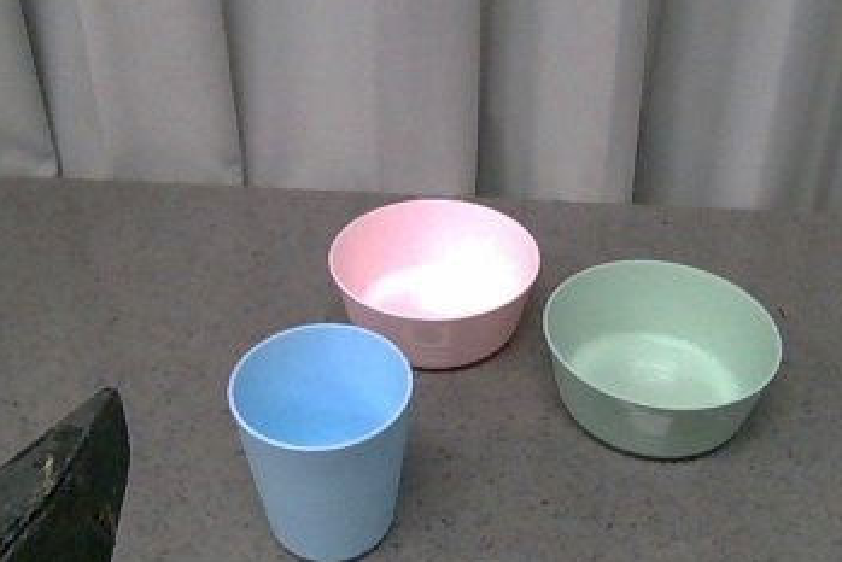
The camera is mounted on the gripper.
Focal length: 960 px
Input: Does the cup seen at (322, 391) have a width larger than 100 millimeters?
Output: No.
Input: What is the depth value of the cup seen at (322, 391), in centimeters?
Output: It's roughly 45.0 centimeters from the lens.
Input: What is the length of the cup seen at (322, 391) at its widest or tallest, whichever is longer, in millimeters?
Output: Estimated 103 millimeters.
